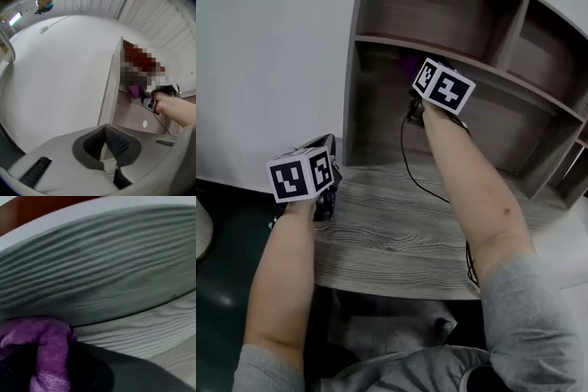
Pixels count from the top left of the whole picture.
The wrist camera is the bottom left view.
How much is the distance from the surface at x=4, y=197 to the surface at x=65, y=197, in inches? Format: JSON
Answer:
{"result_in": 68.0}
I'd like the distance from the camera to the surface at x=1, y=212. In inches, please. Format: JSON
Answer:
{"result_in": 4.1}
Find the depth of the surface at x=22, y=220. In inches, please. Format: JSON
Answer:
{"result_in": 5.7}
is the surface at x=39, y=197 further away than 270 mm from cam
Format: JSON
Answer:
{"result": false}
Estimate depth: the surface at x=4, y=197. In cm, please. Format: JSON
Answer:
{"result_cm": 66.3}
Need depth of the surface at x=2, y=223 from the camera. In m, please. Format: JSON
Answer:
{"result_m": 0.122}
